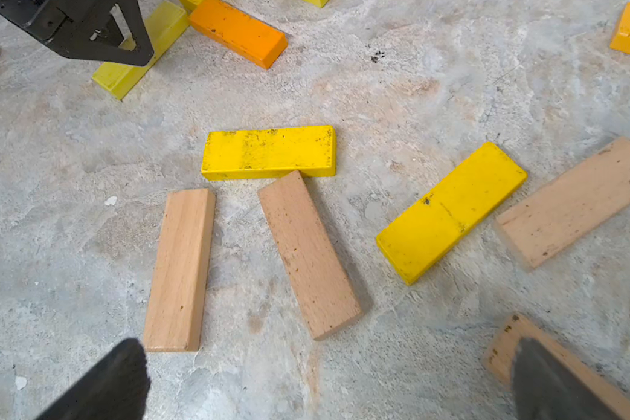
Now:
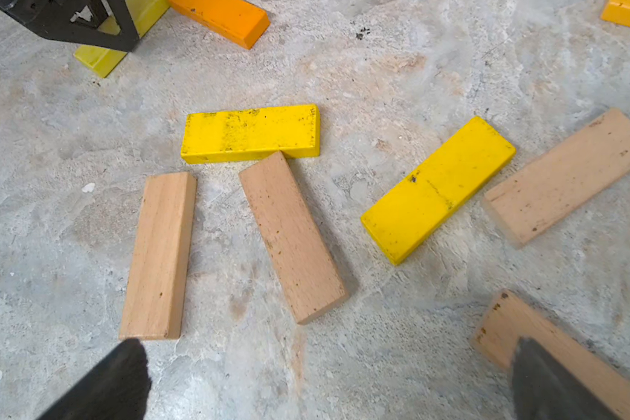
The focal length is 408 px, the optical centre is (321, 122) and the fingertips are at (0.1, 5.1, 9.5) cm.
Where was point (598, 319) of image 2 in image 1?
[607, 343]
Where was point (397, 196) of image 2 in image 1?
[411, 217]
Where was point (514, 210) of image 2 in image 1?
[525, 234]
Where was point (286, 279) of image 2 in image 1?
[302, 296]
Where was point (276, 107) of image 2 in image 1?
[293, 127]
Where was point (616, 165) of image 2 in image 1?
[625, 192]
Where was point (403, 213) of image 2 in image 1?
[417, 234]
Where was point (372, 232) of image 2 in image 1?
[387, 252]
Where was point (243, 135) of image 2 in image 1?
[261, 154]
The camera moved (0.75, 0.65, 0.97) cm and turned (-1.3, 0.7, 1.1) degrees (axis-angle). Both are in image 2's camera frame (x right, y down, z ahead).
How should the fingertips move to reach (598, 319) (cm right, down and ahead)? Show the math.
Match in image 1: (607, 343)
Lens distortion: small
Corrected for the turn = (607, 343) rotated by (1.3, -0.7, -1.1) degrees = (600, 324)
Parallax in y = 324 - 319 = 5 px, too small to triangulate
Depth by eye ~ 19.9 cm
Right of the camera ~ 13.6 cm
Down from the camera ~ 8.9 cm
From the fingertips = (right, down, depth) - fingertips = (13.6, 8.9, 19.9) - (0.1, 5.1, 9.5) = (13.5, 3.8, 10.4) cm
Between the fingers? no
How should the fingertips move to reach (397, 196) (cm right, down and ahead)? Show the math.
Match in image 1: (411, 217)
Lens distortion: small
Corrected for the turn = (411, 217) rotated by (1.3, -0.7, -1.1) degrees = (407, 205)
Parallax in x = 407 - 397 = 10 px
Pixels from centre = 407 - 321 = 86 px
Depth = (focal length * move right - pixels from centre * move ahead) / parallax = (408 * 0.75 - 86 * 0.97) / 10 = (306 - 83.42) / 10 = 222.58 / 10 = 22.3 cm
Right of the camera ~ 4.1 cm
Down from the camera ~ 3.7 cm
From the fingertips = (right, down, depth) - fingertips = (4.1, 3.7, 22.3) - (0.1, 5.1, 9.5) = (4.0, -1.4, 12.8) cm
Between the fingers? no
